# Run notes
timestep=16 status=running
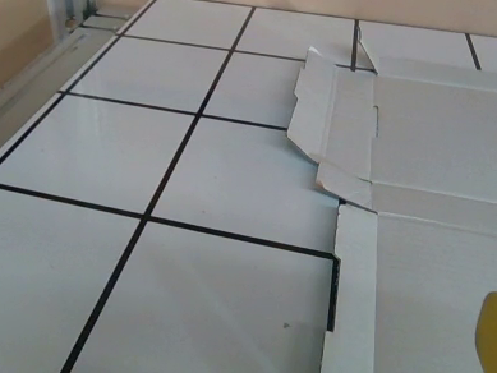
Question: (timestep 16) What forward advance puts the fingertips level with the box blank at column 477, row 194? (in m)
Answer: 0.172 m

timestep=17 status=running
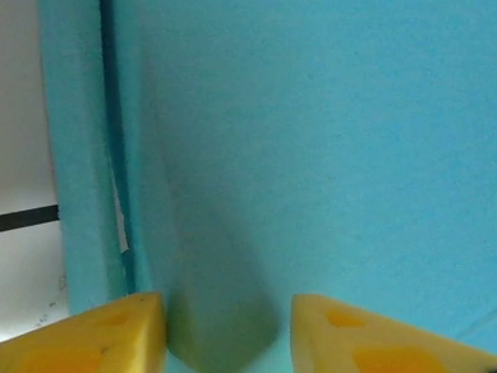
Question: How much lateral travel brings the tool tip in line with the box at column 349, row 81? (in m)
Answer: 0.031 m right

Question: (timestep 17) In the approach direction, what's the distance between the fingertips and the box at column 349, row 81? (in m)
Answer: 0.051 m

